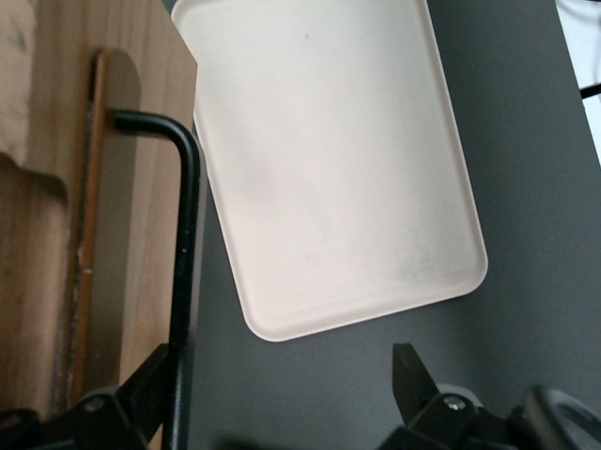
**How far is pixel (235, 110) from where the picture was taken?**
15.4 inches

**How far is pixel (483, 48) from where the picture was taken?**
15.5 inches

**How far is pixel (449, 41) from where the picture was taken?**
15.5 inches

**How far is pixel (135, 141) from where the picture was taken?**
6.0 inches

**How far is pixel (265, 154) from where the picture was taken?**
15.5 inches

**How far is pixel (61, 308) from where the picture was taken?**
4.8 inches

